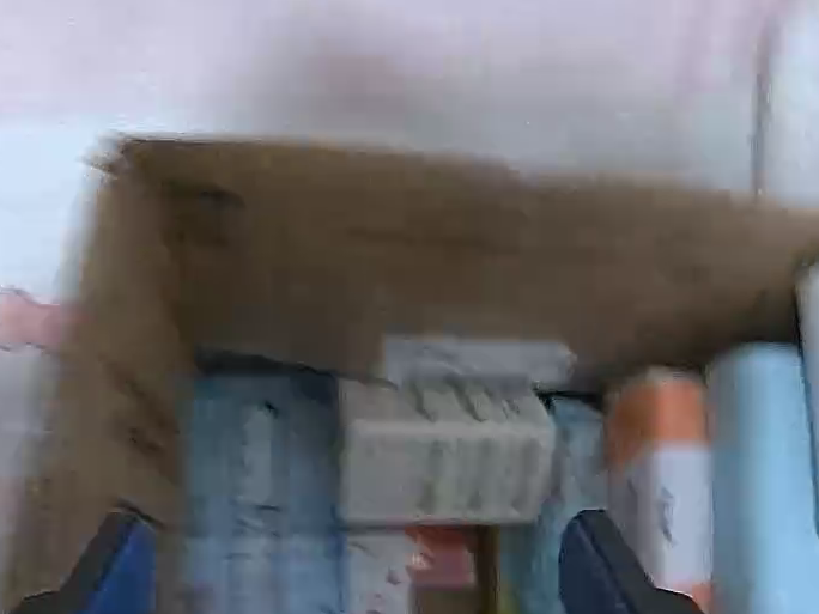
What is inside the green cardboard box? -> The box is brown; it holds several small packages.
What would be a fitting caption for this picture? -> Blurry view into a box of packages
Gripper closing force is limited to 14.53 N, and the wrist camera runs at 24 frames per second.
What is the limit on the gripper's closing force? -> 14.53 N
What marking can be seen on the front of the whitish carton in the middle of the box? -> It has a row of blurry, dark, upright marks across its front.
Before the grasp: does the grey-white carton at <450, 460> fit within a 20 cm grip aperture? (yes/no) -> Yes.
